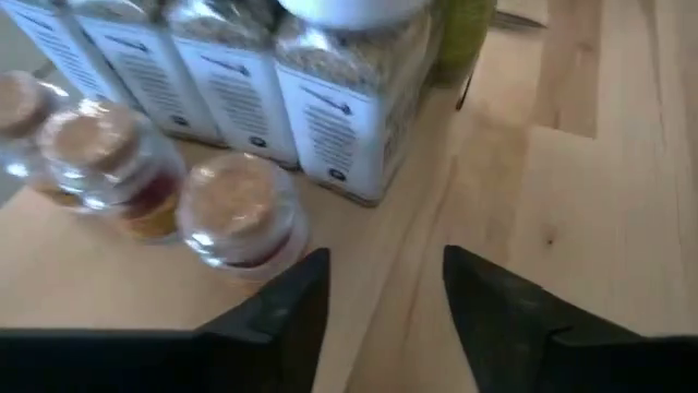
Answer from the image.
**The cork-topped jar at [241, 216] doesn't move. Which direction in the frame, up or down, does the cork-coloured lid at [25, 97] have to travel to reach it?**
Down.

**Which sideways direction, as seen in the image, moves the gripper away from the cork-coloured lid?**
Right.

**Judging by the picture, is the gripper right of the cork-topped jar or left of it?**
Right.

